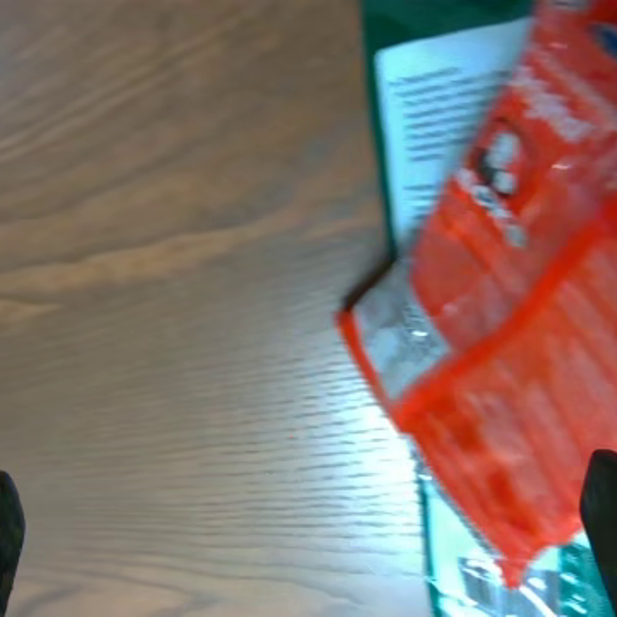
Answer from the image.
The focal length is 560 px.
Projected onto the approach axis, the distance from the fingertips to the white barcode label at [405, 348] comes to 7.3 cm.
The off-center distance of the white barcode label at [405, 348] from the gripper centerline is 3.4 cm right.
